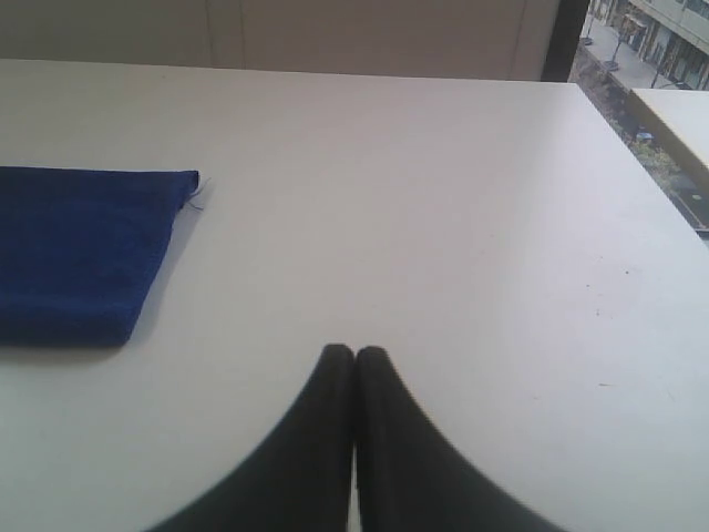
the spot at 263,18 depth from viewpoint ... 80.1 cm
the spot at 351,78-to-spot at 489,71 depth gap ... 19.7 cm
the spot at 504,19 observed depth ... 83.9 cm
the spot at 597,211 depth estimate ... 45.6 cm
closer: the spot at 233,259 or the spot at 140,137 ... The spot at 233,259
